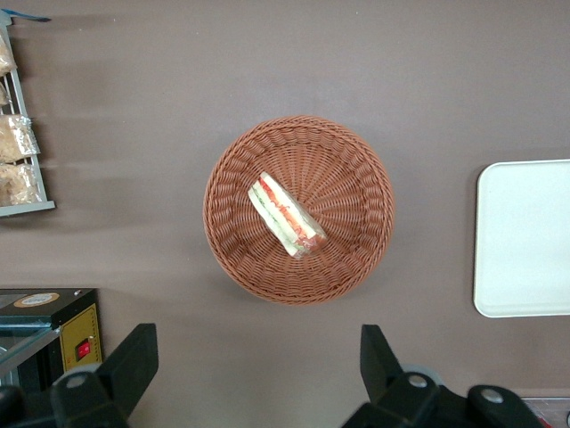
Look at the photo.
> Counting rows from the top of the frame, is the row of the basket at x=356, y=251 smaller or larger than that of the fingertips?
smaller
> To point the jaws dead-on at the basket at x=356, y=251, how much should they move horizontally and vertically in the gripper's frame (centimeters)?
right by 12.8, then down by 6.7
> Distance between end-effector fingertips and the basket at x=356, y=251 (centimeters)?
42.1
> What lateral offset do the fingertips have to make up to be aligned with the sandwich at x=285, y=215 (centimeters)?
right by 1.1
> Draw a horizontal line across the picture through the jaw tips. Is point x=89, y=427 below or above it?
below
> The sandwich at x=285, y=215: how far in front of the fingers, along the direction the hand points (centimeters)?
32.7
